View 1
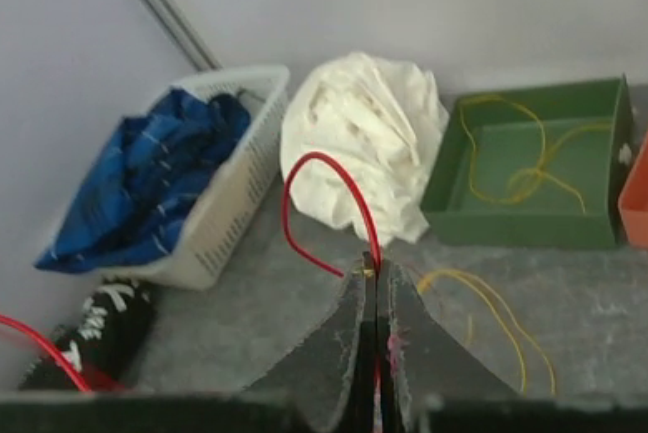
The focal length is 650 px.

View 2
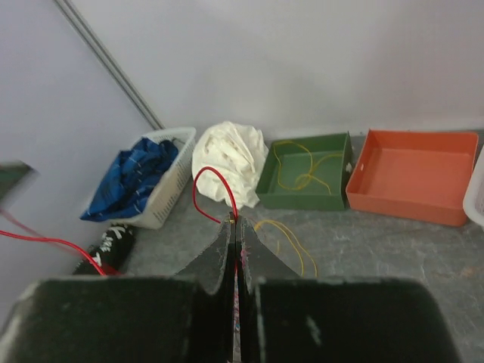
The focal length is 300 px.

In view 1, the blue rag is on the left.
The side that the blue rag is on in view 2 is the left.
